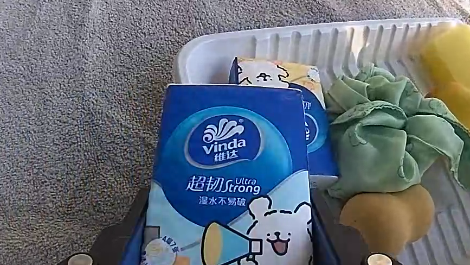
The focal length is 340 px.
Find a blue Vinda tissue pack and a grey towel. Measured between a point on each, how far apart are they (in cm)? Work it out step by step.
Blue Vinda tissue pack: pixel (231, 178), depth ≈ 10.1 cm
Grey towel: pixel (57, 70), depth ≈ 20.0 cm
Offset across the image ≈ 12.3 cm
Depth offset = 20.0 - 10.1 = 9.9 cm
Straight-line distance = sqrt(offset across the image^2 + depth offset^2) = sqrt(12.3^2 + 9.9^2) = 15.8 cm
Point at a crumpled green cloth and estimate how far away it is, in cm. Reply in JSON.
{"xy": [388, 140], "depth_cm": 15.4}
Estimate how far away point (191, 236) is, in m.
0.093
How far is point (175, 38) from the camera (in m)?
0.225
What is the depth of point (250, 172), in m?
0.102
